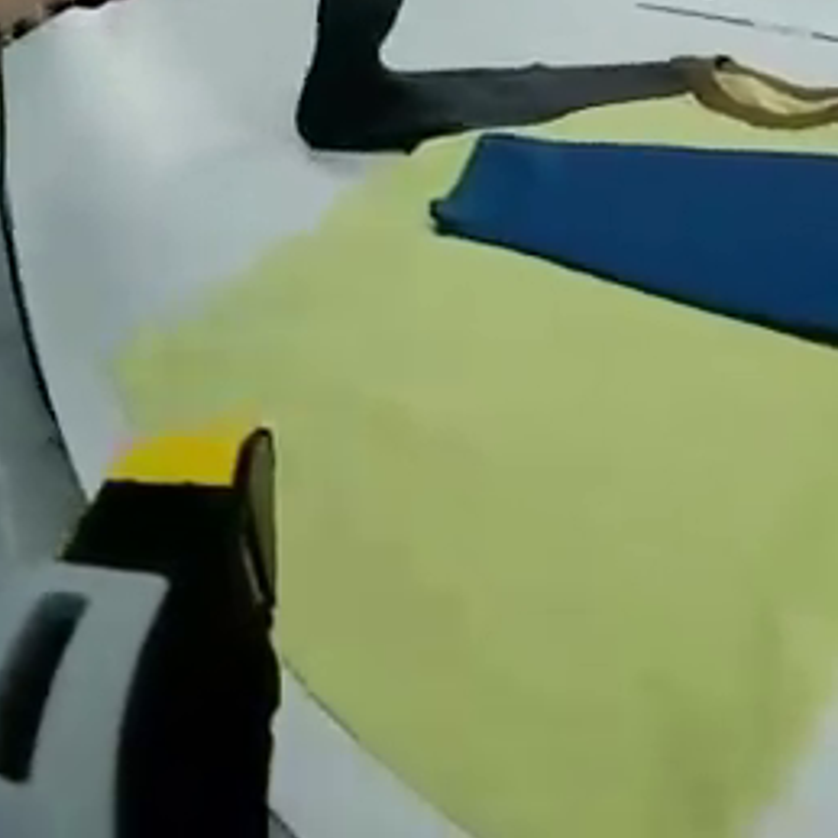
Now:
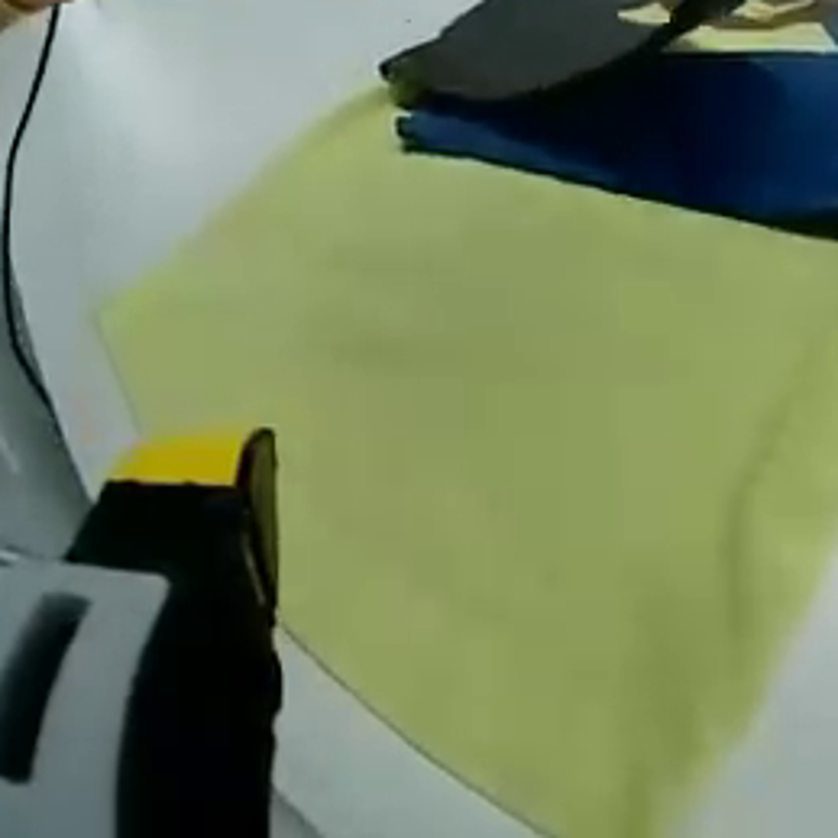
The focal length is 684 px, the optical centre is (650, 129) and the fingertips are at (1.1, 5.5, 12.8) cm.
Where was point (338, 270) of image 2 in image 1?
[360, 342]
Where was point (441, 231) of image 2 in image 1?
[467, 314]
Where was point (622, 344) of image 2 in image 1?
[653, 447]
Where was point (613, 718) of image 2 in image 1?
[643, 799]
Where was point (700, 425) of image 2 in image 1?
[730, 532]
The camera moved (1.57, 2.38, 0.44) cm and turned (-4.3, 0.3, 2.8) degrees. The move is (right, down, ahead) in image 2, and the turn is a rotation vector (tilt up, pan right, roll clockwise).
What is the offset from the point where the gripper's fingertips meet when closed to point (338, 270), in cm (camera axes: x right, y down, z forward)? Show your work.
Match in image 1: (360, 342)
Lens distortion: too large to triangulate
Depth by eye ~ 29.1 cm
Right of the camera ~ -14.6 cm
Down from the camera ~ 6.5 cm
Offset = (right, down, depth) - fingertips = (-14.6, 6.5, 29.1) - (1.1, 5.5, 12.8) = (-15.7, 1.0, 16.3) cm
If I closed now, would that point be between the fingertips? no
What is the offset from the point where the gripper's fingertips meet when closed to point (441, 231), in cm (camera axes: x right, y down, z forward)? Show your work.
Match in image 1: (467, 314)
Lens distortion: too large to triangulate
Depth by eye ~ 30.3 cm
Right of the camera ~ -9.7 cm
Down from the camera ~ 4.7 cm
Offset = (right, down, depth) - fingertips = (-9.7, 4.7, 30.3) - (1.1, 5.5, 12.8) = (-10.8, -0.8, 17.5) cm
If I closed now, would that point be between the fingertips? no
